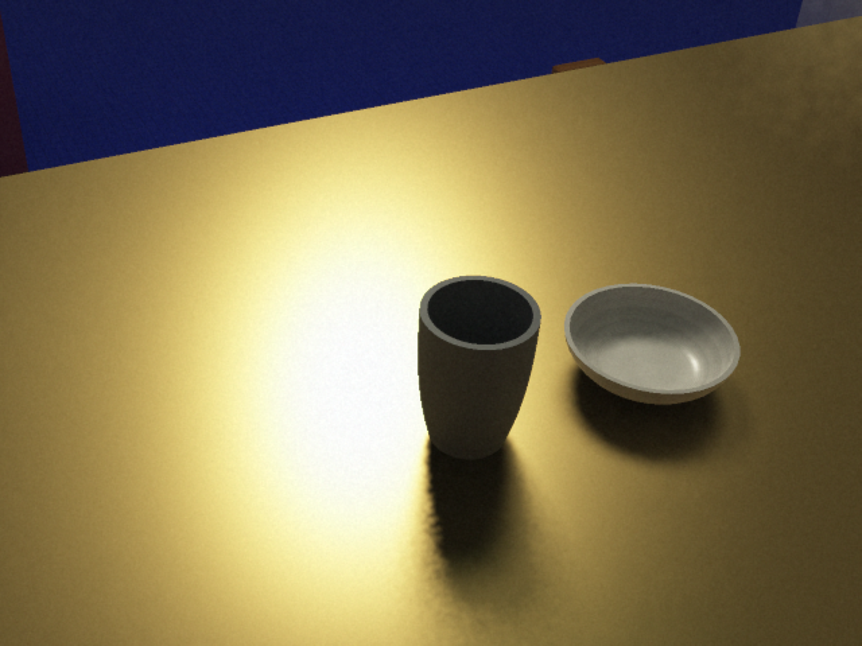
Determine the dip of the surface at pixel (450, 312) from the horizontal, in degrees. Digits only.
89

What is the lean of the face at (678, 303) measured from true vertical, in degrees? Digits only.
22

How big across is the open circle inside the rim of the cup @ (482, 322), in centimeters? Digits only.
5.2

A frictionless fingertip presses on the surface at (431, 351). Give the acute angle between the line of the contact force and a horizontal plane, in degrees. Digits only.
1

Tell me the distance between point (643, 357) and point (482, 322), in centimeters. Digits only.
11.7

